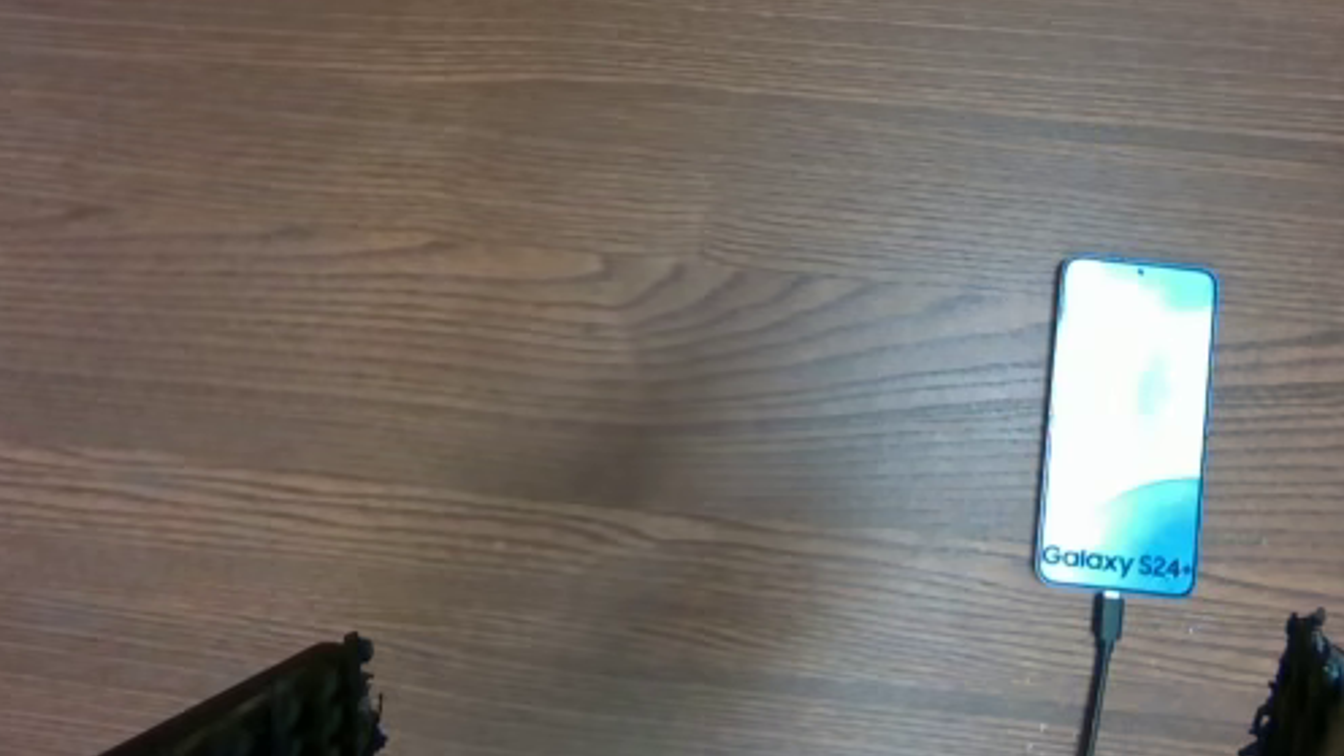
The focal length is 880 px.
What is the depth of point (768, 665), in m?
0.42
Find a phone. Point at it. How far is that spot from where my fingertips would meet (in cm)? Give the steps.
Where the fingertips would meet: pixel (785, 695), depth ≈ 9.5 cm
Phone: pixel (1136, 310), depth ≈ 42.2 cm
Ahead = object depth - fingertip depth = 42.2 - 9.5 = 32.7 cm
Right of the fingertips ≈ 16.6 cm
Down from the fingertips ≈ -6.9 cm
Distance = √(ahead² + right² + down²) = √(32.7² + 16.6² + (-6.9)²) = 37.3 cm
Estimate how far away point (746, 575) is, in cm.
42.3
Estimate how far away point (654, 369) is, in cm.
43.1
